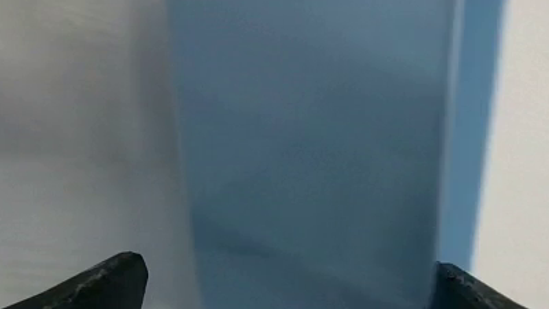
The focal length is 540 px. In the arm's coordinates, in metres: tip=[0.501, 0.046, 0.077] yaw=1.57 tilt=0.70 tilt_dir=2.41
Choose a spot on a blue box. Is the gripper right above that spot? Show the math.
Blue box: at (319, 220)
Spot straight below the gripper: (282, 269)
Offset right in the picture ≈ 0.006 m
Offset up in the picture ≈ 0.018 m
Picture right, in the arm's axes = (cos(yaw), sin(yaw)) = (cos(1.57), sin(1.57)) = (0.001, 1.000)
Picture up, in the arm's axes = (-sin(yaw), cos(yaw)) = (-1.000, 0.001)
Move = offset right × picture right + offset up × picture up = 0.006 × (0.001, 1.000) + 0.018 × (-1.000, 0.001) = (-0.018, 0.006) m
Goal = tip + move = (0.501, 0.046) + (-0.018, 0.006) = (0.483, 0.052) m
Distance to move = √((-0.018)² + 0.006²) = 0.019 m
Lined up (within 0.02 m)? 0.019 < 0.02, so yes
